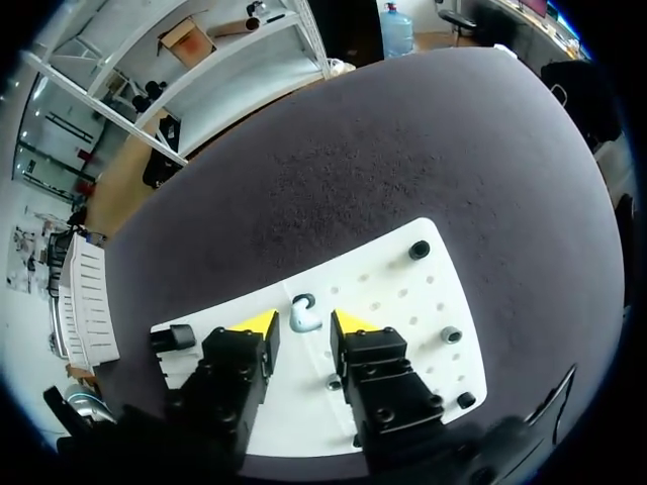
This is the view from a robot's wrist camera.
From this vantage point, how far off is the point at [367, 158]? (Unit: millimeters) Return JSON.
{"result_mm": 160}
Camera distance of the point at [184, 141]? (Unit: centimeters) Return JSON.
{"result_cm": 120.1}
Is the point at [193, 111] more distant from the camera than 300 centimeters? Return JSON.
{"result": false}
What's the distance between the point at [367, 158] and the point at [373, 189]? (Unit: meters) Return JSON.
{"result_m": 0.029}
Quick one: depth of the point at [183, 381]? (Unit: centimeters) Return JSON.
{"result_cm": 15.3}
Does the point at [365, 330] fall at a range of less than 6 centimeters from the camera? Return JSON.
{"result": false}
